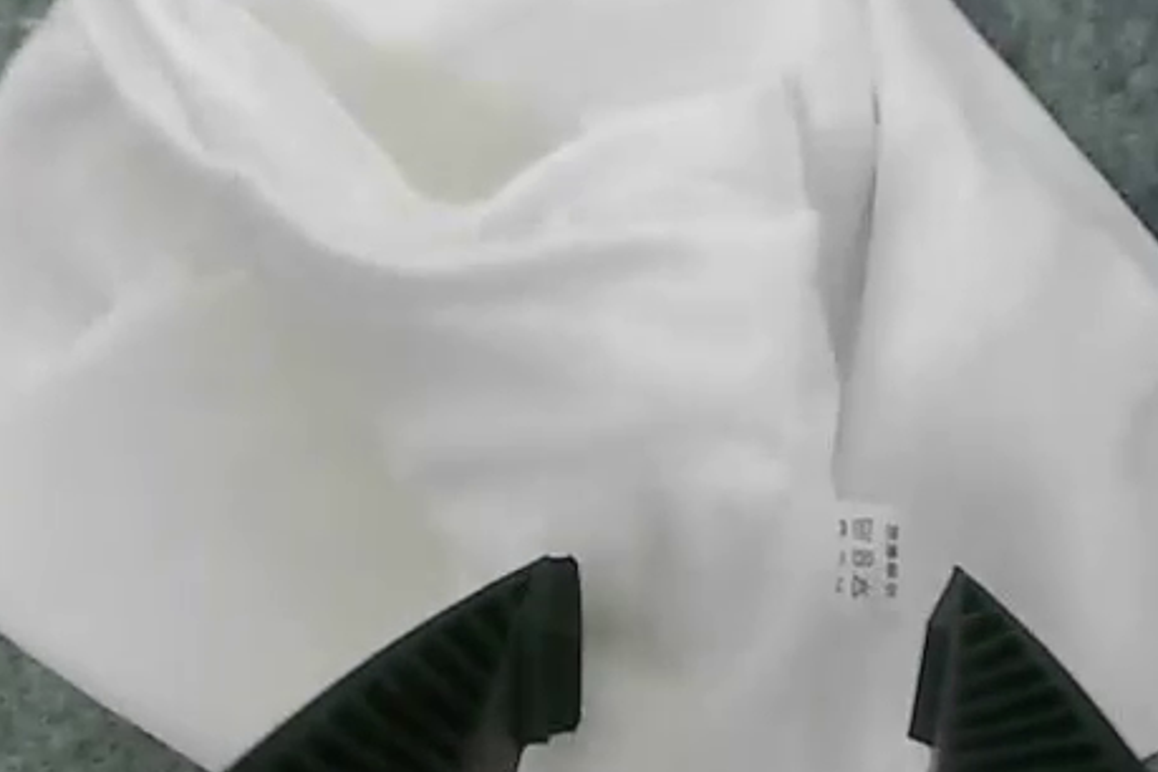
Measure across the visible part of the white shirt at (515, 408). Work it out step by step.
True span ≈ 13.8 cm
Endpoints: (154, 732), (959, 12)
Apparent span = √((959 - 154)² + (732 - 12)²) = 1080 px
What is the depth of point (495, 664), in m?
0.108
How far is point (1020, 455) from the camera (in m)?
0.136
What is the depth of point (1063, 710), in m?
0.102
